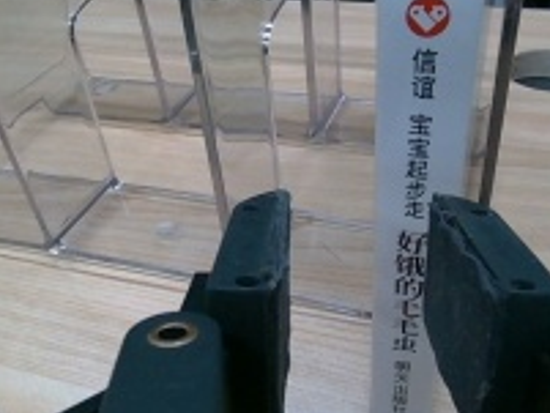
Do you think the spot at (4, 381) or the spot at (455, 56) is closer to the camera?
The spot at (4, 381) and the spot at (455, 56) differ in depth, and the closer of them is the spot at (455, 56).
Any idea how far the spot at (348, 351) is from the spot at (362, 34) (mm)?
Between the spot at (348, 351) and the spot at (362, 34), the distance is 248 millimeters.
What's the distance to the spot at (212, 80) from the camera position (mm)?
From the viewpoint of this photo, the spot at (212, 80) is 172 millimeters away.
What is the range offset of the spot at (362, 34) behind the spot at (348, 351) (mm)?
With the spot at (348, 351) set to zero depth, the spot at (362, 34) sits at 189 millimeters.
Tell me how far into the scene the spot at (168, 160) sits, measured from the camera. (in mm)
From where the picture was taken, the spot at (168, 160) is about 292 millimeters away.
